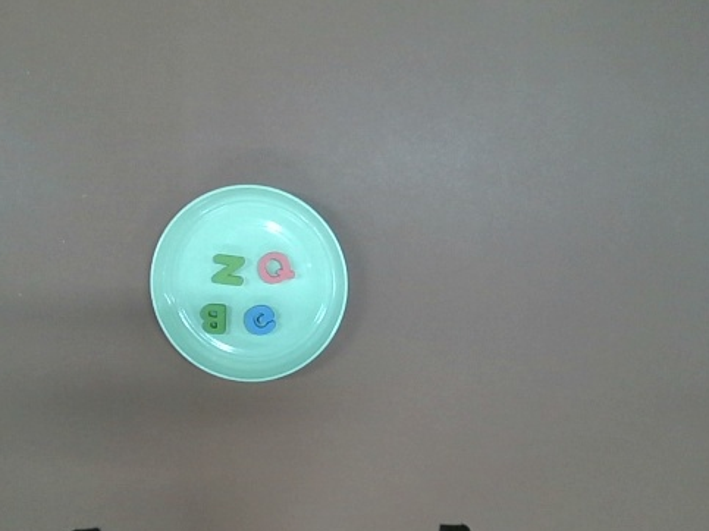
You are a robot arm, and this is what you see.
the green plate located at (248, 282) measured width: 20 cm
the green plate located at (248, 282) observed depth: 59 cm
